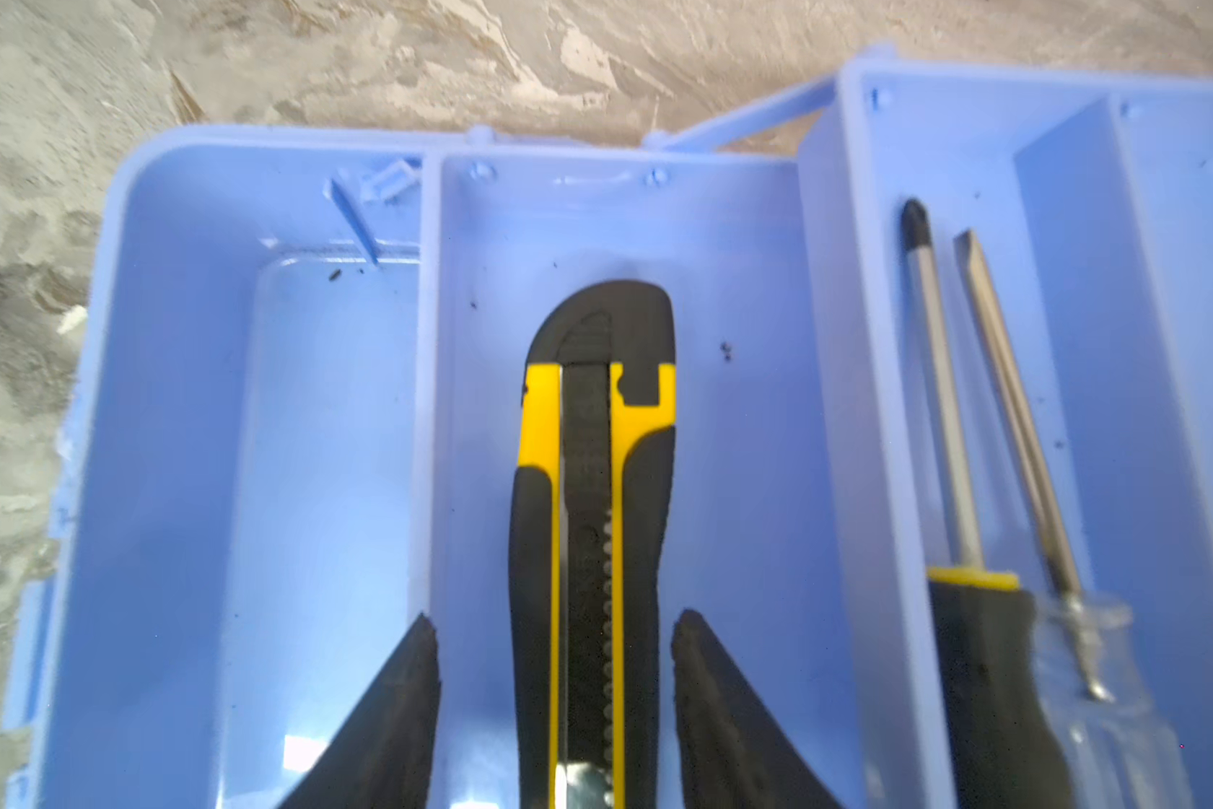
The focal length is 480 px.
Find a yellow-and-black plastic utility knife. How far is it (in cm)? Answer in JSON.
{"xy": [590, 488], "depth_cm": 11.4}
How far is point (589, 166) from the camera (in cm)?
12.6
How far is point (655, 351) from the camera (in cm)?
12.1
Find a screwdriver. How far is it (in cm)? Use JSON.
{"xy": [1004, 750], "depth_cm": 7.8}
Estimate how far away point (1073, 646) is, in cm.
8.9
